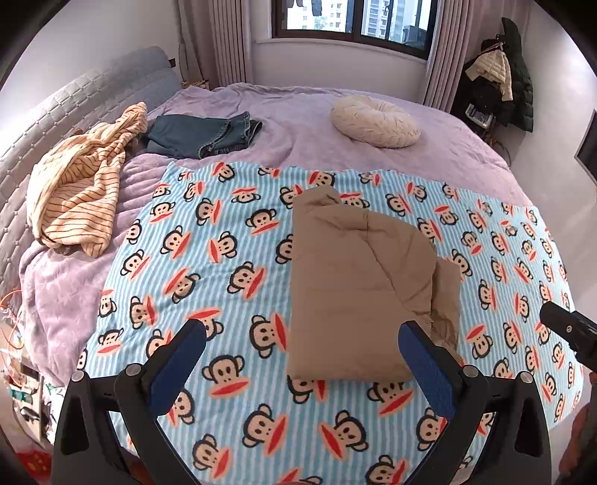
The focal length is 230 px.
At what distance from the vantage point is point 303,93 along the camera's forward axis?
1.134 m

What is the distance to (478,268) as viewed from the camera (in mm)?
460

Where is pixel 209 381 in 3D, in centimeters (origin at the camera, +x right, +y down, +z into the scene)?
(-15.4, 21.4, 32.6)

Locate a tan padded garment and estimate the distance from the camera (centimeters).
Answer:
(358, 287), 33.2 centimeters

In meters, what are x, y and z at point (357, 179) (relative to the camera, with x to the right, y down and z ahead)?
(0.159, -0.211, 0.611)

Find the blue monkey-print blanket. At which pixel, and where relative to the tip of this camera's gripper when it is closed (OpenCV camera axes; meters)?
(224, 261), offset (-0.163, -0.020, 0.344)

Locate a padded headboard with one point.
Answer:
(75, 101)

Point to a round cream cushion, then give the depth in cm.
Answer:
[373, 121], 68.3 cm

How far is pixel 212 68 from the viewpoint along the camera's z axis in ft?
4.468

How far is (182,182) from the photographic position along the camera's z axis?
0.611 m

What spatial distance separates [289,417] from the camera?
0.298 metres

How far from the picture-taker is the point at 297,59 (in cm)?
134.8

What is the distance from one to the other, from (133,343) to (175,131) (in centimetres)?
79.1

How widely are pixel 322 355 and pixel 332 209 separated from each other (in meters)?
0.256

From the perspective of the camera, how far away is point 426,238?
0.351 m

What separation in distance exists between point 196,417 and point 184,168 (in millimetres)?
712

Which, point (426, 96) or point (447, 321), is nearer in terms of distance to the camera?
point (447, 321)

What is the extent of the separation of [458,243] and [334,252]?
385 millimetres

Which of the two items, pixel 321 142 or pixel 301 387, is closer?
pixel 301 387

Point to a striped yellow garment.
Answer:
[78, 187]

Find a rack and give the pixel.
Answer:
(499, 45)

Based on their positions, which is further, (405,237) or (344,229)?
(344,229)

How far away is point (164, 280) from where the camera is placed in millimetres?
429
